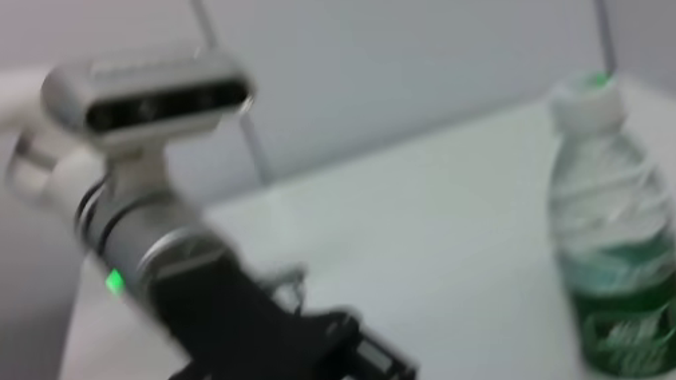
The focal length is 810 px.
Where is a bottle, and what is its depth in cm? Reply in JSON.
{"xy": [611, 206], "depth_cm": 36.6}
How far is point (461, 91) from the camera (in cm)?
88.6
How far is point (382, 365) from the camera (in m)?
0.348
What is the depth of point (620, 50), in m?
0.877
